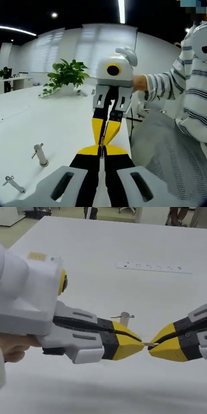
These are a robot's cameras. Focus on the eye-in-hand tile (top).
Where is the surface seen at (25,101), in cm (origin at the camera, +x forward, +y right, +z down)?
(48.7, -55.9, -1.5)

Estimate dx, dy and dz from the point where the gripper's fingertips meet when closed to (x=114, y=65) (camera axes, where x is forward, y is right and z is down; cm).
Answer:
(3.7, 2.1, -12.8)

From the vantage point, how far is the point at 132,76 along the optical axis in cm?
17.2

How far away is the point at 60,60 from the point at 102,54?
4.702 feet

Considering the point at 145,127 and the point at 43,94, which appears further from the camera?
the point at 43,94

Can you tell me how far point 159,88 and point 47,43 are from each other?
157.86 inches

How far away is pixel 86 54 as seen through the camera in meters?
2.386

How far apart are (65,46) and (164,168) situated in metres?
3.406

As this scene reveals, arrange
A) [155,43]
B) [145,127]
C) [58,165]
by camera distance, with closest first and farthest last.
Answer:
[58,165] → [145,127] → [155,43]

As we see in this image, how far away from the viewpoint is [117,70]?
158mm

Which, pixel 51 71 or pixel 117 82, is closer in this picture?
pixel 117 82

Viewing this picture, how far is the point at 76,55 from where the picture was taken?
244.5 cm

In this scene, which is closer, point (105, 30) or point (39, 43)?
point (105, 30)

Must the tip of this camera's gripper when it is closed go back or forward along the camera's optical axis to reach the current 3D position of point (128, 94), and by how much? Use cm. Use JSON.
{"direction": "forward", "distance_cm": 6.7}

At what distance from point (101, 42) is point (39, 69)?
2.539 meters

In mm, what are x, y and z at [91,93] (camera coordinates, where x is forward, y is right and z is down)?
(1168, -157, -131)

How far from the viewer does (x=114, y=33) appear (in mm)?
2110

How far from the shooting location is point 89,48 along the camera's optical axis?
7.673 feet

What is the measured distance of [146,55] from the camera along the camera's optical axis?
6.892 ft

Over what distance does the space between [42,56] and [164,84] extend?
3964 mm

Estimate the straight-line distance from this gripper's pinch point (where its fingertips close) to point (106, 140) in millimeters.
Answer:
23

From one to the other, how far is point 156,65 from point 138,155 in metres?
2.618

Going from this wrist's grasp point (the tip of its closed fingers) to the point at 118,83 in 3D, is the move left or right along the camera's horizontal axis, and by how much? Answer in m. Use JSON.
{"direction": "right", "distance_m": 0.031}

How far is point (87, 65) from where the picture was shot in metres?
2.458

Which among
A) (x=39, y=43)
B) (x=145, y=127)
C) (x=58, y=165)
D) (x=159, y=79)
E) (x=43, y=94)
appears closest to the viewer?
(x=58, y=165)

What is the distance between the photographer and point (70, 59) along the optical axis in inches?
98.52

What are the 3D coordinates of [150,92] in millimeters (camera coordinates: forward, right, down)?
(276, 158, -37)
